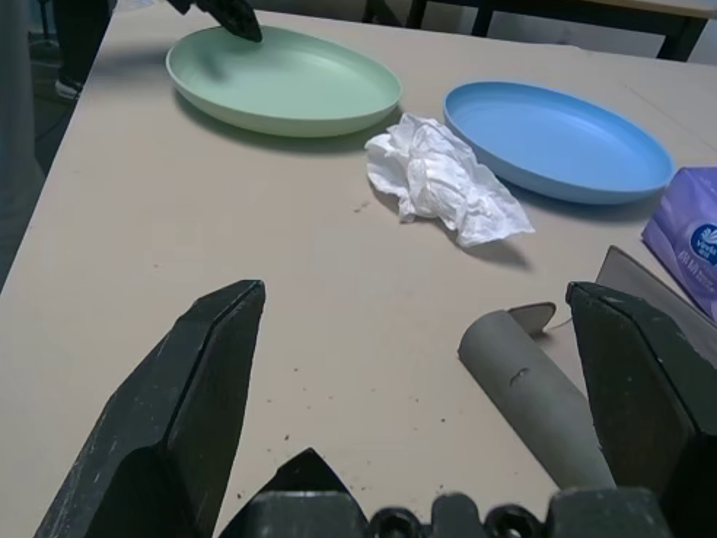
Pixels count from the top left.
Prompt: Say whether the spot at pixel (163,483) is located less than 34 millimetres from the camera that shot this.
Response: no

Prompt: Please determine whether the spot at pixel (118,303) is closer to the camera than the spot at pixel (3,130).
Response: yes

Prompt: Please identify which of the spot at pixel (631,499) and the spot at pixel (51,478) is nearest the camera.
Response: spot at pixel (631,499)

Prompt: More than 420 millimetres between the camera and the spot at pixel (12,53)?
Response: yes

Prompt: What distance is the spot at pixel (242,271) from the camera at? (Unit: millimeters) No need to be exact. Leave out the unit.
Response: 289

Prompt: how far apart the spot at pixel (51,478) and the spot at pixel (242,271)
(Unit: millimeters) No need to be exact. Leave out the unit.
Response: 128

